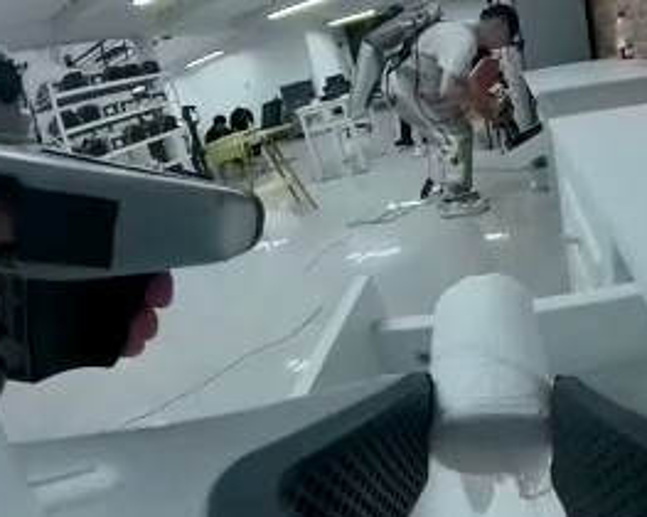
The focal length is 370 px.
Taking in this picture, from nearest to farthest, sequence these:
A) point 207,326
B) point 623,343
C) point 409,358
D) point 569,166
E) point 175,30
point 623,343 → point 409,358 → point 569,166 → point 207,326 → point 175,30

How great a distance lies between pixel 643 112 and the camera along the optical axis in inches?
15.46

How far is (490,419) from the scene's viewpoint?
94 mm

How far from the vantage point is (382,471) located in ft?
0.291

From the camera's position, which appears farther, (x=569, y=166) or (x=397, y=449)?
(x=569, y=166)

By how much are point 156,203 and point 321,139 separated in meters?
4.281

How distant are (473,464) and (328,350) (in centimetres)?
18.5

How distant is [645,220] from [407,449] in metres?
0.227

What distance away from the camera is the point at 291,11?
14.896 feet

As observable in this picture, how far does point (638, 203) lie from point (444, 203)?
213.4 cm

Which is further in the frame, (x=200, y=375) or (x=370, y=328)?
(x=200, y=375)

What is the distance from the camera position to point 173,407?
1.664 meters

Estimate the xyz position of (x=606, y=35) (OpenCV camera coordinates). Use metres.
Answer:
(1.641, -1.407, 1.587)

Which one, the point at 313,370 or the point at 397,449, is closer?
the point at 397,449

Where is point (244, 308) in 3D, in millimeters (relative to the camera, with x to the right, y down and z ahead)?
(-433, 275, 2208)

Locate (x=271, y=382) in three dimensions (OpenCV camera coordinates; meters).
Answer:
(-0.217, 0.484, 1.559)

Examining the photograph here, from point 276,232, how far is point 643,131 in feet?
9.746

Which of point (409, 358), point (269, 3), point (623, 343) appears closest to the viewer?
point (623, 343)

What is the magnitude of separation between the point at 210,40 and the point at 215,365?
16.491 ft

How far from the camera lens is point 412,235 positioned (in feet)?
7.321

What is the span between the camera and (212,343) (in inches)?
78.85

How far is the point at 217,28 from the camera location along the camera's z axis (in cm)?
506.5

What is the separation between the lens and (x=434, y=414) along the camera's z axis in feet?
0.326
